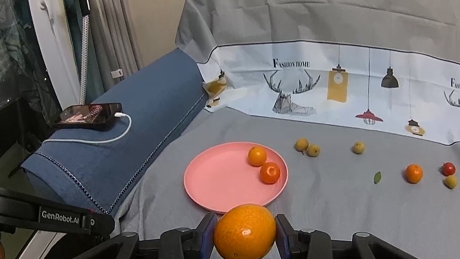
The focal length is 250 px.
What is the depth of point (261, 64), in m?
0.766
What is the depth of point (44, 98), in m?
1.467
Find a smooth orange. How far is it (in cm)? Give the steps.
Pixel: (269, 173)
Opposite edges: (270, 162), (270, 184)
Apparent span = 184 - 162 = 22 px
Real span ≈ 4.0 cm
Distance = focal length · real span / apparent span = 250 · 4.0 / 22 = 45.5 cm
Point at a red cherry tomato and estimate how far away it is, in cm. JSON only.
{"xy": [448, 168], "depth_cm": 41.8}
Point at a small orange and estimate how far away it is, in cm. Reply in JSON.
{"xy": [245, 232], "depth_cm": 11.6}
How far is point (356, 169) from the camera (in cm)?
48.5
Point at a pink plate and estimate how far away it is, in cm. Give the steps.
Pixel: (221, 180)
Opposite edges: (184, 185), (286, 166)
Apparent span = √((286 - 184)² + (185 - 166)²) = 104 px
Real span ≈ 19.9 cm
Distance = focal length · real span / apparent span = 250 · 19.9 / 104 = 47.8 cm
